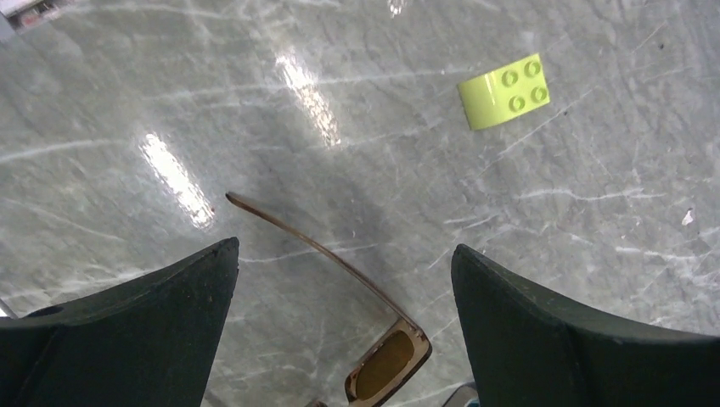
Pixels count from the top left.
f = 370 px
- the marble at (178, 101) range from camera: 8.1 inches
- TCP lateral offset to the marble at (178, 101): left 3.8 inches
